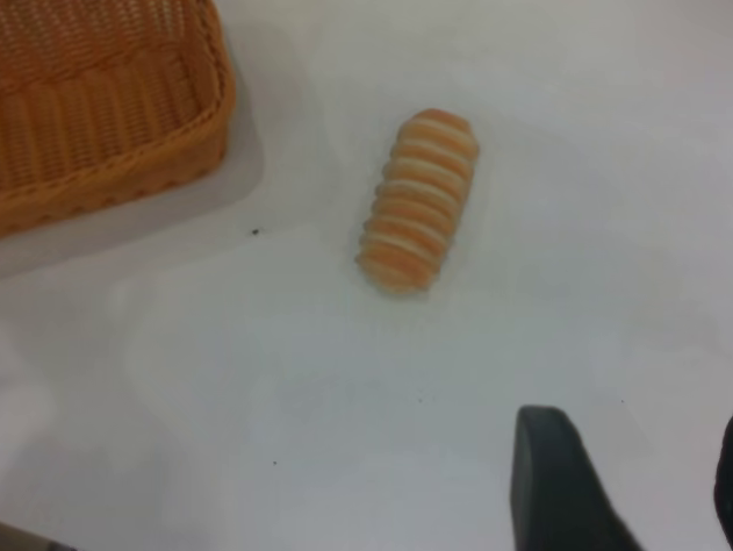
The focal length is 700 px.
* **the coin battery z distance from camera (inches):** no coin battery in view
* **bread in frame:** true
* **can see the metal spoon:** false
